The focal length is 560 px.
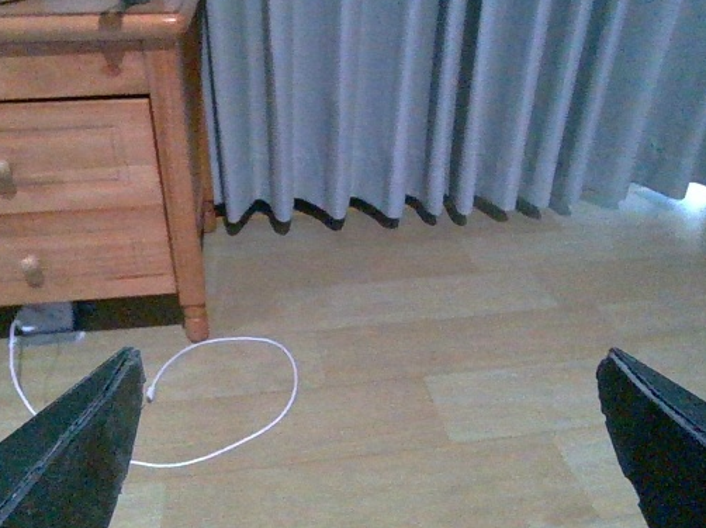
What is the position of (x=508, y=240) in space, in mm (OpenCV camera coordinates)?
(333, -51, 1226)

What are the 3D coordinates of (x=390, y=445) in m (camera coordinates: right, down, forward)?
(0.051, 0.251, 0.786)

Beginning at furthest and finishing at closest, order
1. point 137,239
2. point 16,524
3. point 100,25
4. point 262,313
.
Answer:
1. point 262,313
2. point 137,239
3. point 100,25
4. point 16,524

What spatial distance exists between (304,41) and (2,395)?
72.8cm

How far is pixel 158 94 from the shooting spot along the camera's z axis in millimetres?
672

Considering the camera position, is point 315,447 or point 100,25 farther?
point 315,447

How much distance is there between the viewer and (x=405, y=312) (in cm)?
103.4

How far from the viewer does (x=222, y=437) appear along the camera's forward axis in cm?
78.3

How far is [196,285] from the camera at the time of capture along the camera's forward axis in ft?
2.69

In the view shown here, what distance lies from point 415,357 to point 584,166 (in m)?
0.48

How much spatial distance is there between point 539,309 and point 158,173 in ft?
2.34

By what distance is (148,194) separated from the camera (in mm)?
741

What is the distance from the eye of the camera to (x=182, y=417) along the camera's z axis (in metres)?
0.81

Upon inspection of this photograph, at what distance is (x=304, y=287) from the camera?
1.08 meters

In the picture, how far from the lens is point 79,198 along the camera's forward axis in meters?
0.72

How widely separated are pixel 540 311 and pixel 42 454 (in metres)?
1.05

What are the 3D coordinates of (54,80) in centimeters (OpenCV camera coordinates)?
(-36.0, -22.1, 64.3)

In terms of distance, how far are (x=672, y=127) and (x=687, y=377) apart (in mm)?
456

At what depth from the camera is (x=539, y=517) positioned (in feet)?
2.31

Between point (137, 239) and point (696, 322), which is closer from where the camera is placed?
point (137, 239)

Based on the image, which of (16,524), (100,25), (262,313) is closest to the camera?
(16,524)

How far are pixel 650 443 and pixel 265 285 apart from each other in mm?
1012

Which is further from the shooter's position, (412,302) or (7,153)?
(412,302)
